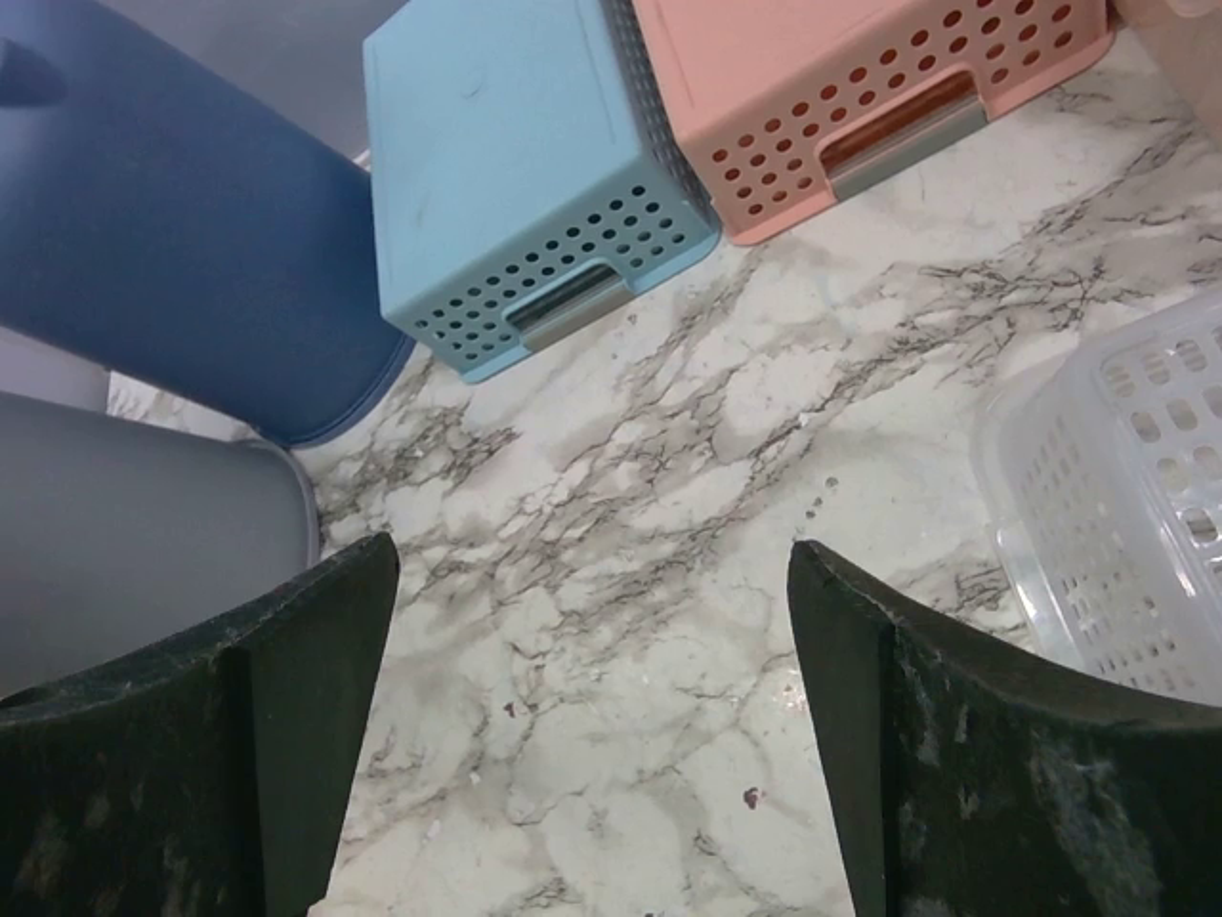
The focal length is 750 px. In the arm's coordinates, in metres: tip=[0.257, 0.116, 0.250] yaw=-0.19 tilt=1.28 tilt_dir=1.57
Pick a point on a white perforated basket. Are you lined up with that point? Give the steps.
White perforated basket: at (1100, 444)
Where the gripper would land if lowered straight down: (893, 660)
Error right in the image ~ 0.094 m
Error up in the image ~ 0.050 m
Image right, in the arm's axes = (cos(yaw), sin(yaw)) = (cos(-0.19), sin(-0.19)) = (0.982, -0.189)
Image up, in the arm's axes = (-sin(yaw), cos(yaw)) = (0.189, 0.982)
Move = error right * image right + error up * image up = 0.094 * (0.982, -0.189) + 0.050 * (0.189, 0.982) = (0.102, 0.031) m
Target = tip + move = (0.257, 0.116) + (0.102, 0.031) = (0.359, 0.147) m
Distance to move = sqrt(0.102**2 + 0.031**2) = 0.107 m
Lined up (within 0.02 m)? 0.107 >= 0.02, so no
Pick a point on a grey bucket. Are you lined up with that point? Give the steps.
Grey bucket: at (142, 530)
Where the gripper would land if lowered straight down: (893, 660)
Error right in the image ~ -0.410 m
Error up in the image ~ 0.094 m
Image right, in the arm's axes = (cos(yaw), sin(yaw)) = (cos(-0.19), sin(-0.19)) = (0.982, -0.189)
Image up, in the arm's axes = (-sin(yaw), cos(yaw)) = (0.189, 0.982)
Move = error right * image right + error up * image up = -0.410 * (0.982, -0.189) + 0.094 * (0.189, 0.982) = (-0.385, 0.170) m
Target = tip + move = (0.257, 0.116) + (-0.385, 0.170) = (-0.128, 0.286) m
Distance to move = sqrt((-0.385)**2 + 0.170**2) = 0.421 m
Lined up (within 0.02 m)? 0.421 >= 0.02, so no
